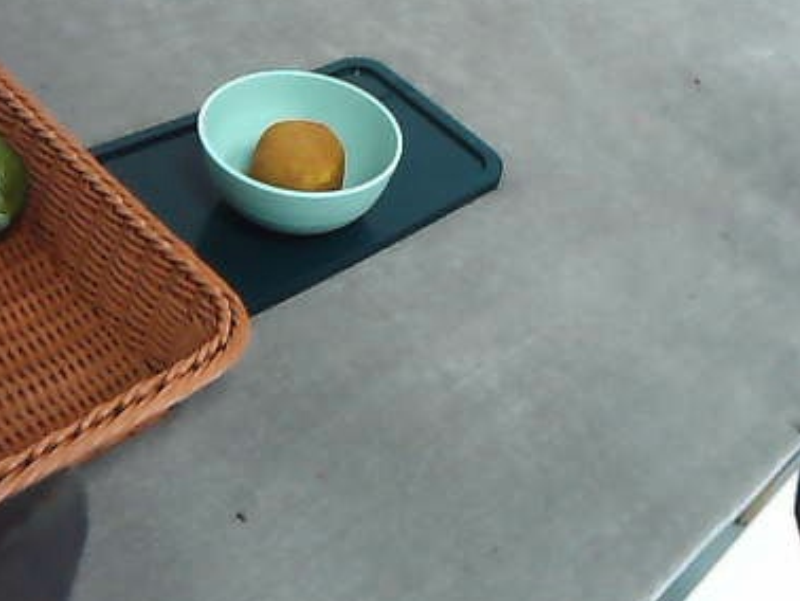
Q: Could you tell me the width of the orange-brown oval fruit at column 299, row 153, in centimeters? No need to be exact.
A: I'd put it at 5 cm.
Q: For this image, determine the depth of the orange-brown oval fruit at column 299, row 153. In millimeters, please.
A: That's 566 mm.
